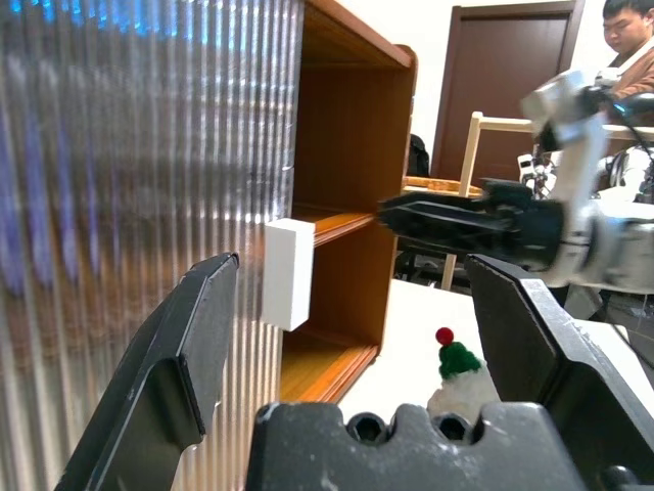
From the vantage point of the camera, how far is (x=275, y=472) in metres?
0.054

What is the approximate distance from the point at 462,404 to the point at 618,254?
14.3cm

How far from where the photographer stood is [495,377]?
9.3cm

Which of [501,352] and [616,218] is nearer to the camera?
[501,352]

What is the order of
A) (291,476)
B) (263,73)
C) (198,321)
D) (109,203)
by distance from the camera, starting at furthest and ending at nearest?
(263,73) > (109,203) > (198,321) > (291,476)

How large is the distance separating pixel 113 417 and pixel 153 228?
0.466ft

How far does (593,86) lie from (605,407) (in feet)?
0.771

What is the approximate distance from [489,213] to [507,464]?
219 millimetres

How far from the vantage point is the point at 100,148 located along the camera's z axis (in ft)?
0.530

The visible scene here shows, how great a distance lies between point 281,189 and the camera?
266mm

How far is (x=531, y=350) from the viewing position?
7.7 centimetres

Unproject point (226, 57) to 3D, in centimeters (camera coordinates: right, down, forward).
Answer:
(-5.2, -10.0, 21.3)

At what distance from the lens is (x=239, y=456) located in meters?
0.272

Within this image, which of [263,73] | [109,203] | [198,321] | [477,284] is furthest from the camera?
[263,73]

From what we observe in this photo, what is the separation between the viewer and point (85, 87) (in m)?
0.152

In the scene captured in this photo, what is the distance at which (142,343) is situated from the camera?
71 millimetres

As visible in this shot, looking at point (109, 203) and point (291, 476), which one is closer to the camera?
point (291, 476)

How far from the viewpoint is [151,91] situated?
179 millimetres

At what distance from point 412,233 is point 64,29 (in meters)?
0.204

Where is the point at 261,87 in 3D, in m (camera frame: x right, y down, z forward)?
(-0.038, -0.094, 0.239)

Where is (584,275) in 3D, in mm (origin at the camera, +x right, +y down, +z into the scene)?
(179, 21, 272)

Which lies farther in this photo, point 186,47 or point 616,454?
point 186,47

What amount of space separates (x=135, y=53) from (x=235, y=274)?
0.119 meters
